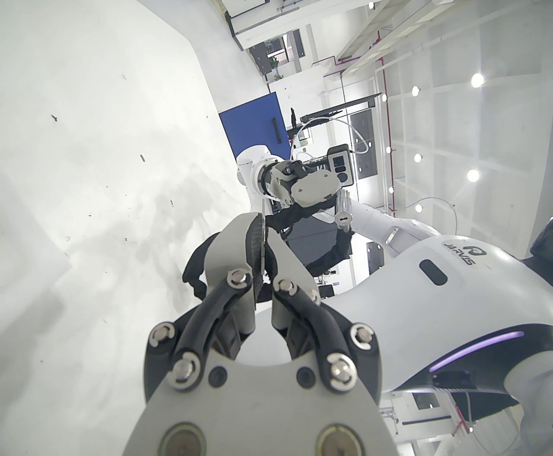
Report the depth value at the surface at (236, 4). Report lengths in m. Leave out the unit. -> 4.05
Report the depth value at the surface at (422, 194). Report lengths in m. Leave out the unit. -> 5.00
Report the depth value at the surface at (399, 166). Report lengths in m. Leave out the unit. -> 5.62
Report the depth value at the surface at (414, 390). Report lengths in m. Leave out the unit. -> 0.35
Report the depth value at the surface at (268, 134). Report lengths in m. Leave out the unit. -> 1.18
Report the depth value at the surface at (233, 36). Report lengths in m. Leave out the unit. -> 4.53
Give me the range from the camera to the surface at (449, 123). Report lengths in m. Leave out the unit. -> 3.61
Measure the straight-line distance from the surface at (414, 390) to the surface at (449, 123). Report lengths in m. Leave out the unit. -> 5.11
